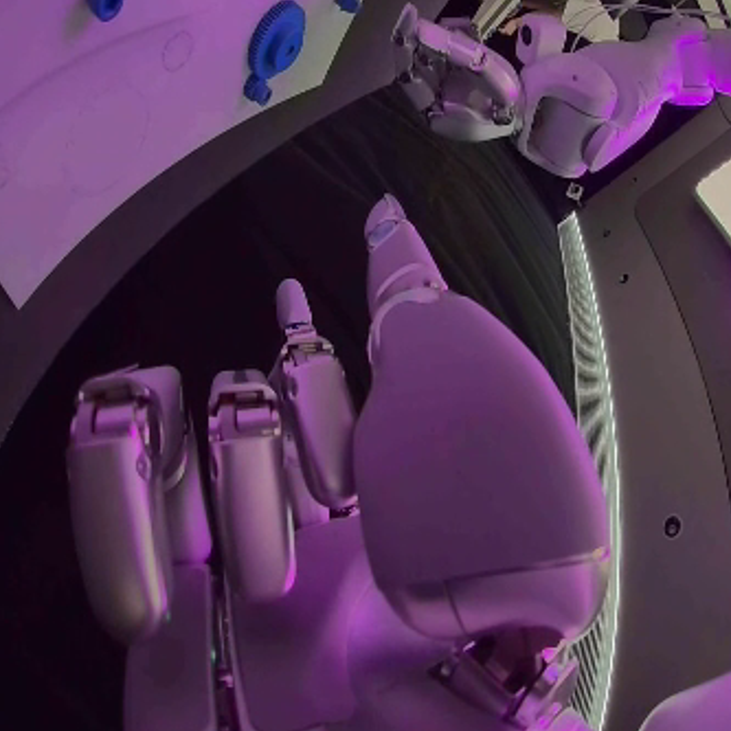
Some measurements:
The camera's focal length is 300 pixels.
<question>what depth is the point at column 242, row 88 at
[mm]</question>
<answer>Its depth is about 205 mm.</answer>
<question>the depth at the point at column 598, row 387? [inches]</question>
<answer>Its depth is about 50.6 in.</answer>
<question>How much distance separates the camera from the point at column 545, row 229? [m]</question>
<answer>Depth: 2.076 m.</answer>
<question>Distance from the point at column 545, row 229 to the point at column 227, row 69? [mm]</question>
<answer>It comes to 2593 mm.</answer>
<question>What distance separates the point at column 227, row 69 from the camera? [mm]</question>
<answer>170 mm or so.</answer>
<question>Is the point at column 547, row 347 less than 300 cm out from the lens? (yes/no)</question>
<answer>yes</answer>
